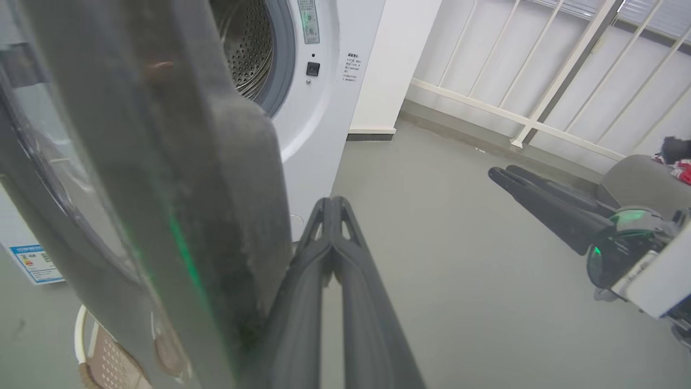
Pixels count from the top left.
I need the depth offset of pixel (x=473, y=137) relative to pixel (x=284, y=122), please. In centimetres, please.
about 118.7 cm

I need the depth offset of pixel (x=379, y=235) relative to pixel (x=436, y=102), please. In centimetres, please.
about -100.5 cm

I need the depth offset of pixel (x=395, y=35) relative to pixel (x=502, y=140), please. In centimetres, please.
about -67.4 cm

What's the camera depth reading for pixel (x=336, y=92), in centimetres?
about 47.9 cm

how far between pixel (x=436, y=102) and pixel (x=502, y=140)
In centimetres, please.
about 51.3 cm

